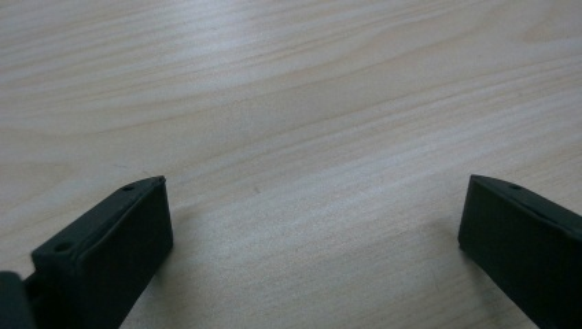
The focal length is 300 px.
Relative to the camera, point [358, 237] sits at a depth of 10.0cm.
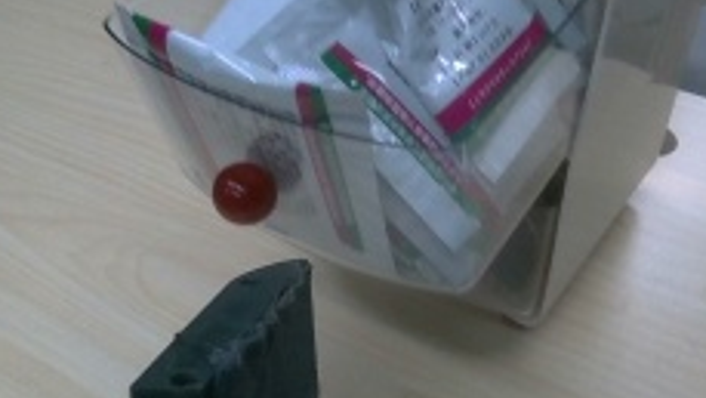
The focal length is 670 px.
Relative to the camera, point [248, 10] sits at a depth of 23.3cm.
